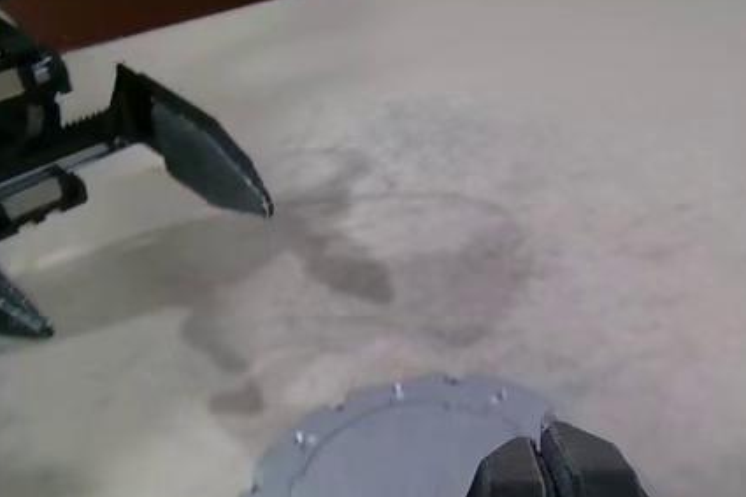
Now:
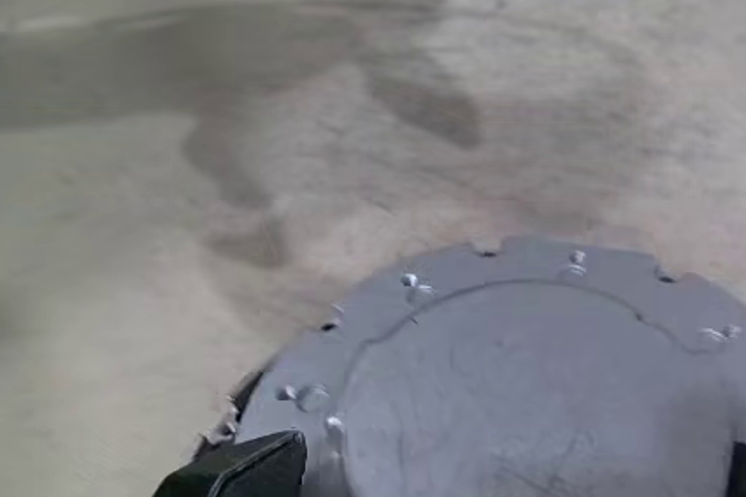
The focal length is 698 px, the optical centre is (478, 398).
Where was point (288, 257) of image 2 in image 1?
[271, 401]
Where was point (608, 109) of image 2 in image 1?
[482, 250]
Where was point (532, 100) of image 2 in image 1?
[427, 253]
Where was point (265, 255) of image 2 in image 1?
[254, 402]
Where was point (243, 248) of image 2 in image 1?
[237, 399]
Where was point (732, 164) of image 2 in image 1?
[573, 274]
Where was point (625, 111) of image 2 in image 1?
[495, 249]
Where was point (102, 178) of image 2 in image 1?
[122, 368]
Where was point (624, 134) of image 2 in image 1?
[495, 266]
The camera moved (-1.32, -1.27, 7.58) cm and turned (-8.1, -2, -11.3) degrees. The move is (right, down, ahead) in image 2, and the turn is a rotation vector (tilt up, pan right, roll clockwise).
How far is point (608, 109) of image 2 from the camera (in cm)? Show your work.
Match in image 1: (482, 250)
Lens distortion: small
Corrected for the turn = (482, 250) rotated by (8.1, 2, 11.3) degrees = (547, 150)
Shift in x = 547 - 608 = -61 px
Pixels from centre = 547 - 478 = 69 px
Depth = (focal length * move right - pixels from centre * move ahead) / shift = (698 * (-1.32) - 69 * 7.58) / (-61) = (-921.36 - 523.02) / (-61) = -1444.38 / (-61) = 23.7 cm
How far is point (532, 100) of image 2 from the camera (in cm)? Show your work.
Match in image 1: (427, 253)
Lens distortion: small
Corrected for the turn = (427, 253) rotated by (8.1, 2, 11.3) degrees = (490, 142)
Shift in x = 490 - 532 = -42 px
Pixels from centre = 490 - 478 = 12 px
Depth = (focal length * move right - pixels from centre * move ahead) / shift = (698 * (-1.32) - 12 * 7.58) / (-42) = (-921.36 - 90.96) / (-42) = -1012.32 / (-42) = 24.1 cm
